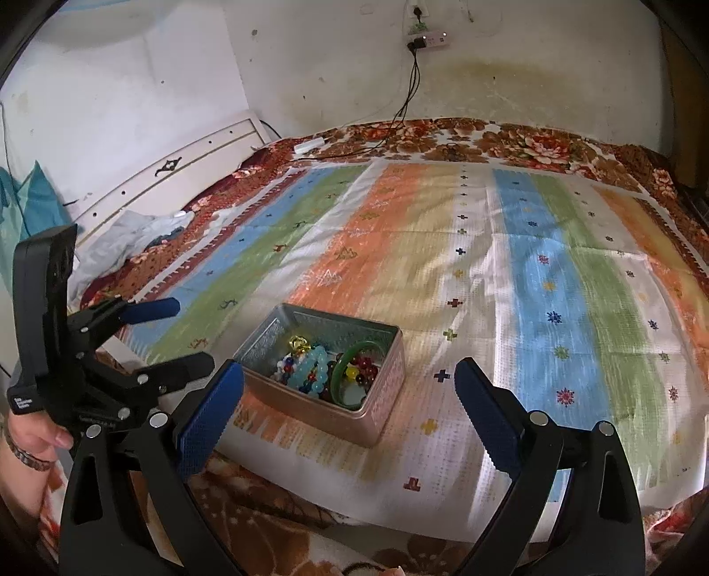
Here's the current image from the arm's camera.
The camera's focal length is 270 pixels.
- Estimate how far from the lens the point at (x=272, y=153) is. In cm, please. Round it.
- 110 cm
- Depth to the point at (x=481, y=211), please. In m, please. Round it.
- 0.49 m
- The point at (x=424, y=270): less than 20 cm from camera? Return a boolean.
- false
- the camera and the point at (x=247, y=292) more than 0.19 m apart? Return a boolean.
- true
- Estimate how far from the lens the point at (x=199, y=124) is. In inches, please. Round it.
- 37 in
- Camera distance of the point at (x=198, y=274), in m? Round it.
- 0.50 m
